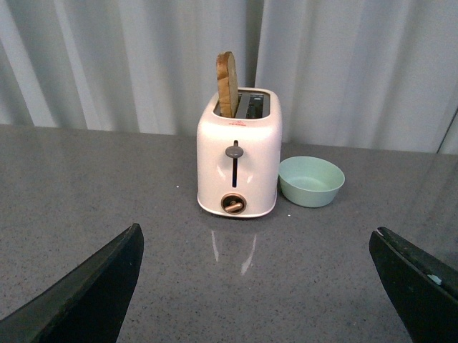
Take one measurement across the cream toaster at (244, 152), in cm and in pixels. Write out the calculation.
True size ≈ 12.2 cm
Opposite edges: (197, 152), (280, 152)
Size in pixels = 280 − 197 = 83 px
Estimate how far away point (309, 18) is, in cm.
57.8
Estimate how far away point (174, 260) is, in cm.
39.8
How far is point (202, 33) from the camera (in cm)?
60.0
